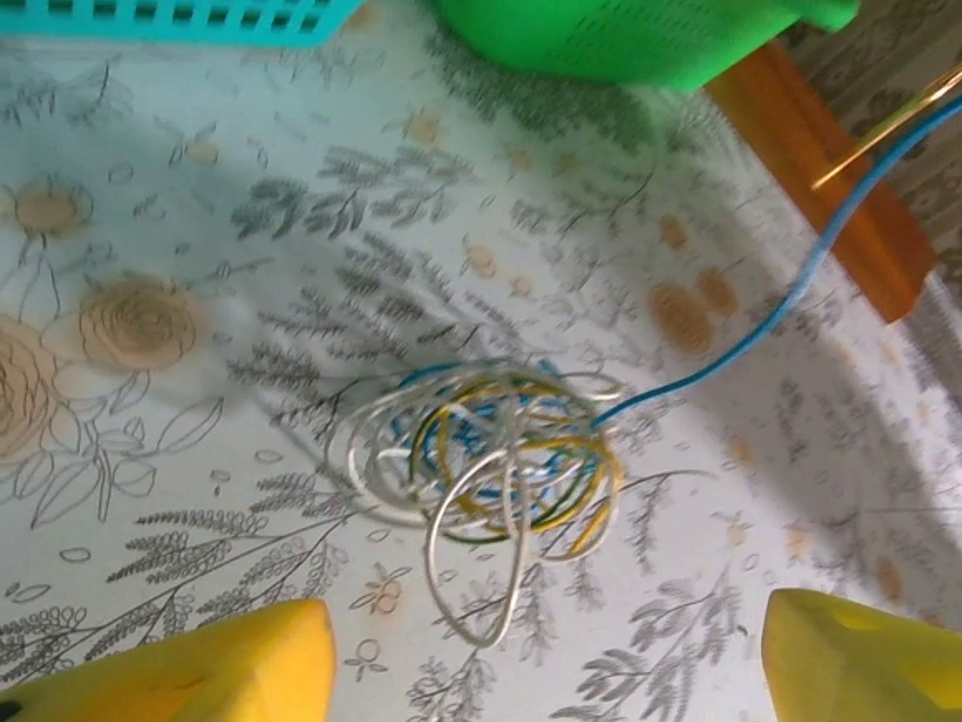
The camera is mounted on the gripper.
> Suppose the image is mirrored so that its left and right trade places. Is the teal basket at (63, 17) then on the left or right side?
right
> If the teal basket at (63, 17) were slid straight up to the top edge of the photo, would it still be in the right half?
no
